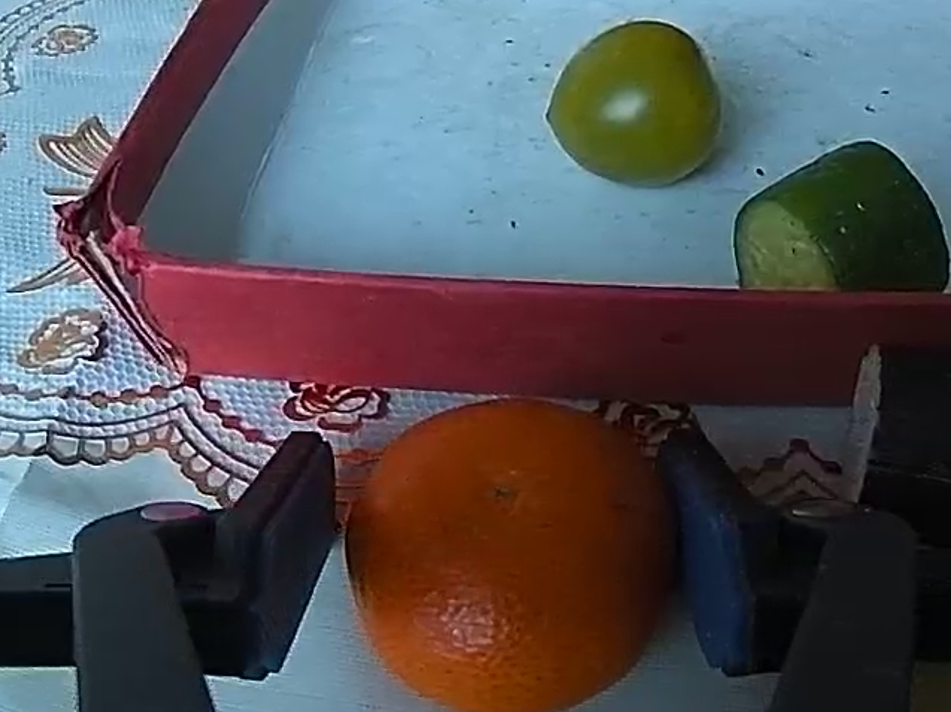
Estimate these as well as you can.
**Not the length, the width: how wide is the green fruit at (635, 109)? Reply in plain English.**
Best guess: 3.4 cm.

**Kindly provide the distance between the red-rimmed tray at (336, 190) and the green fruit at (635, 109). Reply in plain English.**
Estimated: 6.5 cm.

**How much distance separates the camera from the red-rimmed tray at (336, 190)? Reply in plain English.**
About 23.7 cm from the camera.

